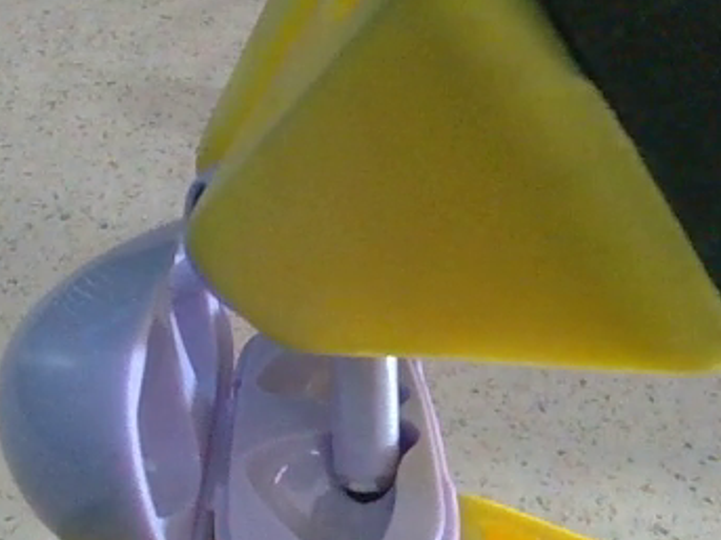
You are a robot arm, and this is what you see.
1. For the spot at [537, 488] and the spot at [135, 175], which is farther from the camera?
The spot at [135, 175]
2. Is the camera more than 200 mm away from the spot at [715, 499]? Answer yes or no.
Yes
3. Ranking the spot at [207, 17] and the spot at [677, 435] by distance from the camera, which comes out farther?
The spot at [207, 17]
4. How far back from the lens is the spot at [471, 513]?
About 80 mm
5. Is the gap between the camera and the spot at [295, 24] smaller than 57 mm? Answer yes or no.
No
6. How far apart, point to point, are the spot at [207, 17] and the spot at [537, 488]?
About 349 mm
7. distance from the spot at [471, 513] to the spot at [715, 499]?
About 281 mm
